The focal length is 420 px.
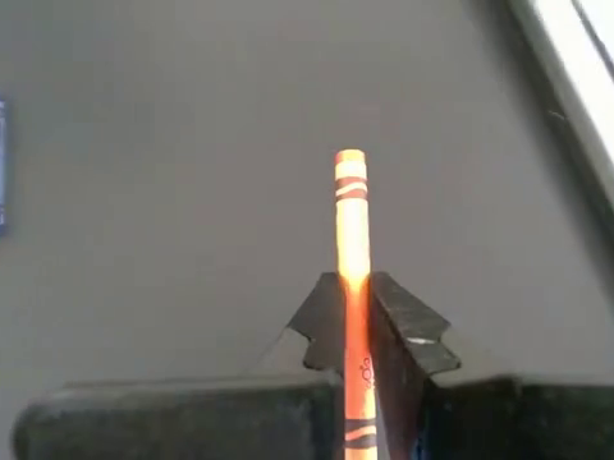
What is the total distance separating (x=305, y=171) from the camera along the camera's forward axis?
281 millimetres

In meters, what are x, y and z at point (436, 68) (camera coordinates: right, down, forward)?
(0.102, -0.127, 0.322)

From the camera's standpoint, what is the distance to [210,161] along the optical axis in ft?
0.893

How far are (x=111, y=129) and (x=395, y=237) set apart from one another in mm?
197

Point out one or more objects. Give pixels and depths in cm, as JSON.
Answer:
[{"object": "orange crayon", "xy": [349, 203], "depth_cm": 11.3}]

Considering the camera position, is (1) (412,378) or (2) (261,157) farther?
(2) (261,157)

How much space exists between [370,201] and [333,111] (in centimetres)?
7.1

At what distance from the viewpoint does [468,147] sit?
12.07 inches

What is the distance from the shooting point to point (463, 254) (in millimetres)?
282

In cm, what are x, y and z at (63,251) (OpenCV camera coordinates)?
(-14.1, 1.2, 24.4)

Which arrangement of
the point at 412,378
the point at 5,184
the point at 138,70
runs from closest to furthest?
the point at 412,378, the point at 5,184, the point at 138,70

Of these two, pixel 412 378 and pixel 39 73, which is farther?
pixel 39 73

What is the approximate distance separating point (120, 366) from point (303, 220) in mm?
136

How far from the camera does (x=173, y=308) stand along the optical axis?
0.244m

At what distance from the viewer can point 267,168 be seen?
27.8 centimetres

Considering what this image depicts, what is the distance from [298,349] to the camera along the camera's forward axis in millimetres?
66

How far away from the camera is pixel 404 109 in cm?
30.7

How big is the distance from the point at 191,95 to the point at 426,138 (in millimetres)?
169
